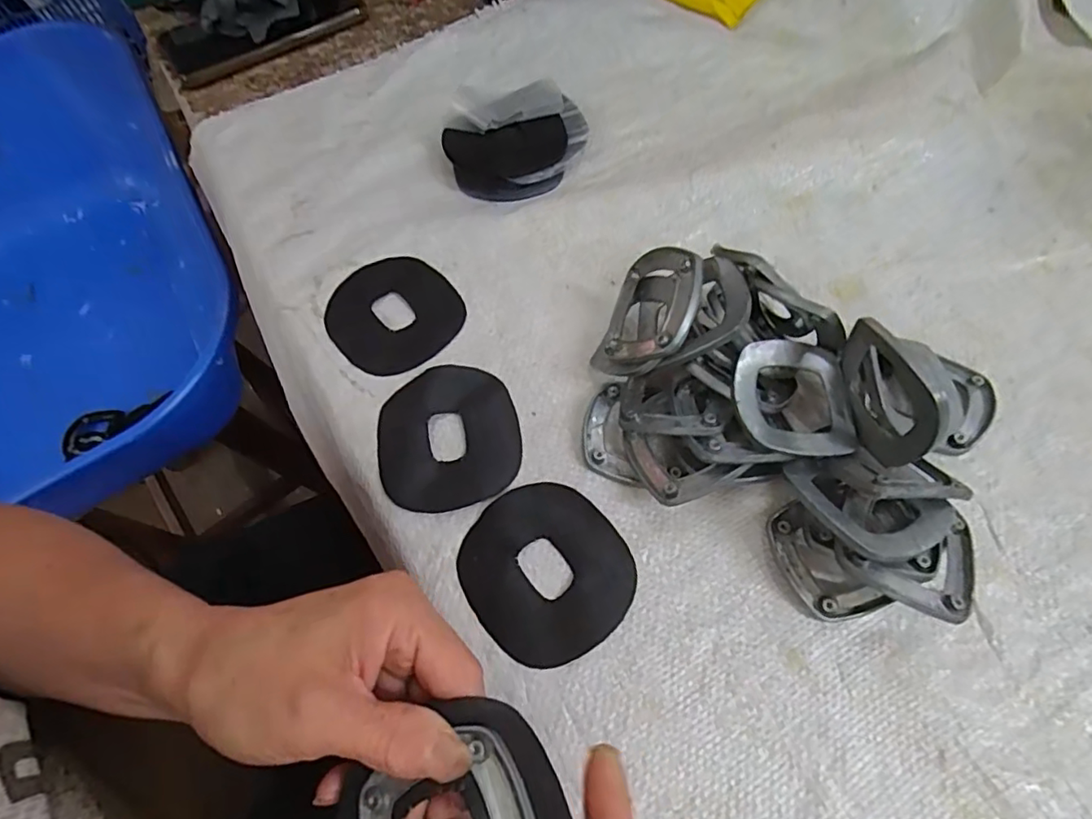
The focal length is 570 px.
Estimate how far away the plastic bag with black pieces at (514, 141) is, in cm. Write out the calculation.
Edge pixels: (440, 140), (587, 140)
Real size ~ 10.1 cm
Apparent size = 587 - 440 = 147 px
Depth = focal length * real size / apparent size = 570 * 10.1 / 147 = 39.2 cm
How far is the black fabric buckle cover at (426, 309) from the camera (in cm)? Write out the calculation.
Edge pixels: (344, 356), (441, 274)
Real size ~ 7.7 cm
Apparent size = sqrt((441 - 344)**2 + (356 - 274)**2) = 127 px
Depth = focal length * real size / apparent size = 570 * 7.7 / 127 = 34.6 cm
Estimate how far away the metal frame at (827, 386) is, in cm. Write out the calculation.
Edge pixels: (733, 398), (844, 398)
Real size ~ 5.2 cm
Apparent size = 844 - 733 = 111 px
Depth = focal length * real size / apparent size = 570 * 5.2 / 111 = 26.7 cm
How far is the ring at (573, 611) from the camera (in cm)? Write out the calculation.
Edge pixels: (491, 502), (598, 645)
Real size ~ 8.7 cm
Apparent size = sqrt((598 - 491)**2 + (645 - 502)**2) = 179 px
Depth = focal length * real size / apparent size = 570 * 8.7 / 179 = 27.7 cm
